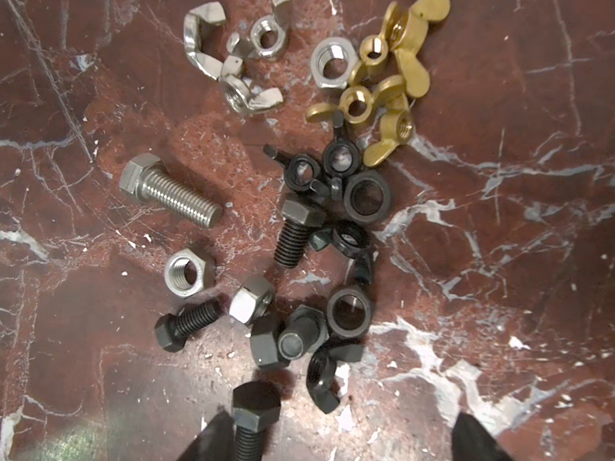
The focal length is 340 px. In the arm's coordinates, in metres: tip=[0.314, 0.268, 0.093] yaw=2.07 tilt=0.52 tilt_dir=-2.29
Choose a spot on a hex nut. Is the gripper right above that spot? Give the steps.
Hex nut: pixel (253, 297)
Spot straight below the gripper: (368, 342)
Gap right in the image ≈ -0.053 m
Gap up in the image ≈ 0.024 m
Image right, in the arm's axes = (cos(yaw), sin(yaw)) = (cos(2.07), sin(2.07)) = (-0.479, 0.878)
Image up, in the arm's axes = (-sin(yaw), cos(yaw)) = (-0.878, -0.479)
Move = gap right × image right + gap up × image up = -0.053 × (-0.479, 0.878) + 0.024 × (-0.878, -0.479) = (0.004, -0.058) m
Goal = tip + move = (0.314, 0.268) + (0.004, -0.058) = (0.318, 0.210) m
Distance to move = √(0.004² + (-0.058)²) = 0.058 m
Lined up (within 0.02 m)? 0.058 ≥ 0.02, so no
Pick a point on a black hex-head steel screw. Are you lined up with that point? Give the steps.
Black hex-head steel screw: pixel (173, 326)
Spot straight below the gripper: (368, 342)
Gap right in the image ≈ -0.103 m
Gap up in the image ≈ 0.007 m
Image right, in the arm's axes = (cos(yaw), sin(yaw)) = (cos(2.07), sin(2.07)) = (-0.479, 0.878)
Image up, in the arm's axes = (-sin(yaw), cos(yaw)) = (-0.878, -0.479)
Move = gap right × image right + gap up × image up = -0.103 × (-0.479, 0.878) + 0.007 × (-0.878, -0.479) = (0.043, -0.094) m
Goal = tip + move = (0.314, 0.268) + (0.043, -0.094) = (0.357, 0.174) m
Distance to move = √(0.043² + (-0.094)²) = 0.103 m
Lined up (within 0.02 m)? 0.103 ≥ 0.02, so no
